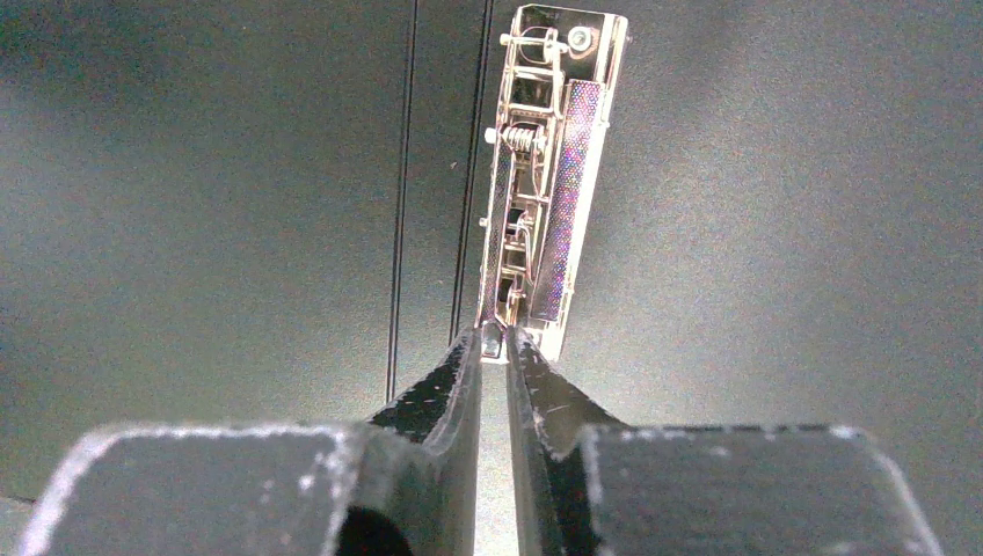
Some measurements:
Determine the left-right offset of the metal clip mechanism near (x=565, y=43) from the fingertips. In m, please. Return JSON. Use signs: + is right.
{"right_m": 0.018}
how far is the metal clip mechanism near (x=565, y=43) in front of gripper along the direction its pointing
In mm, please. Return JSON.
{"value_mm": 48}
